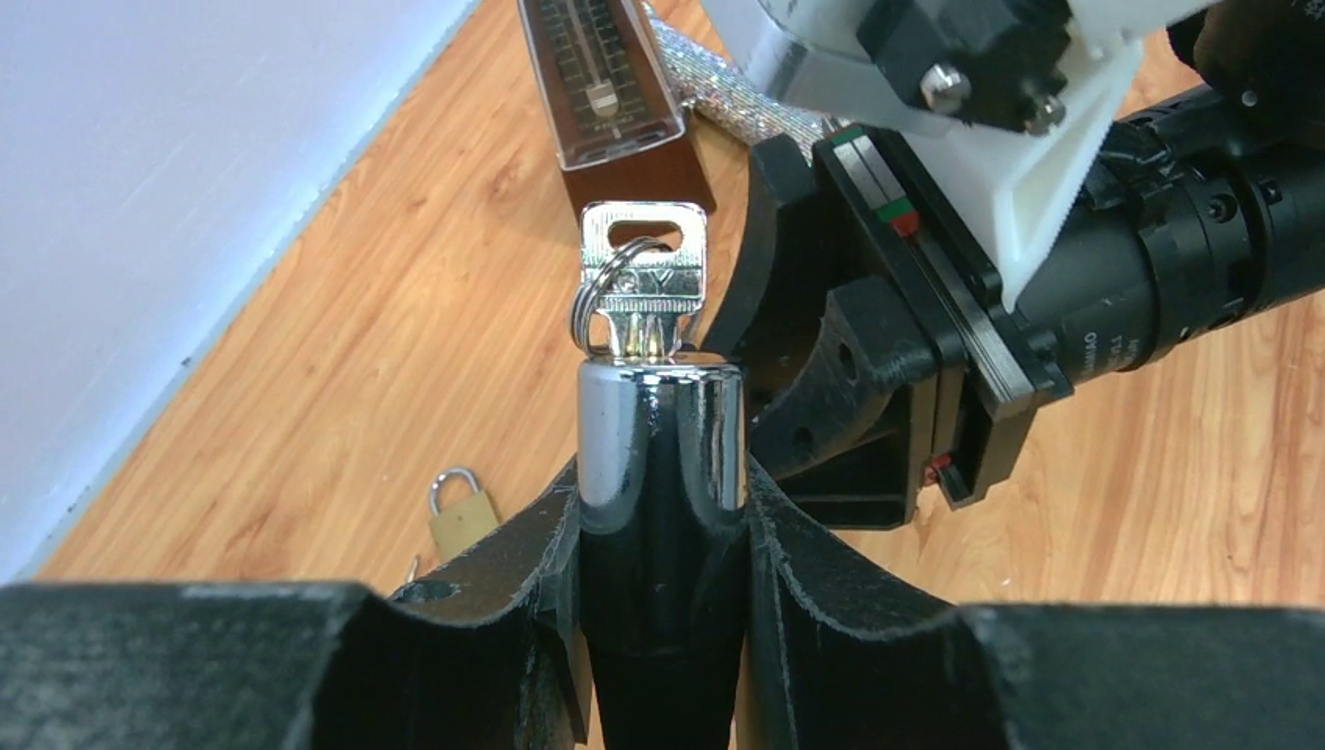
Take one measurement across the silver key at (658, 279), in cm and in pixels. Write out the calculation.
Actual size ≈ 1.7 cm
Endpoints: (582, 276), (705, 282)
Size in the image = √((705 - 582)² + (282 - 276)²) = 123 px
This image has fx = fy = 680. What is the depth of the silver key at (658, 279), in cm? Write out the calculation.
Distance = focal length · actual size / size in the image = 680 · 1.7 / 123 = 9.4 cm
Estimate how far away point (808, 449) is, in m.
0.158
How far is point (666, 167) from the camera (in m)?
0.411
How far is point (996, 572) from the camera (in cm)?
31.2
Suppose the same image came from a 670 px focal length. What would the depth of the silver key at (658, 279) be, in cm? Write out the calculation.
Distance = focal length · actual size / size in the image = 670 · 1.7 / 123 = 9.3 cm
